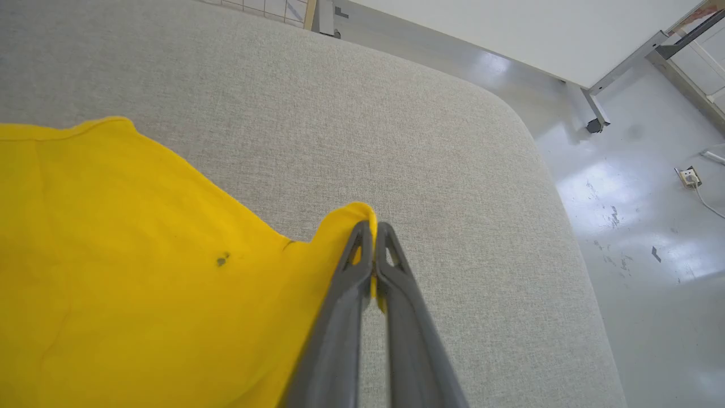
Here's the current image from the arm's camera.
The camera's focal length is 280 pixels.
**is the camera less than 400 mm away from the surface at (572, 115)
(a) No
(b) Yes**
a

**Tell me the distance from the viewpoint to the surface at (291, 154).
(a) 51 mm
(b) 179 mm
(c) 96 mm**
b

**depth of the surface at (129, 358)
(a) 418 mm
(b) 222 mm
(c) 118 mm**
c

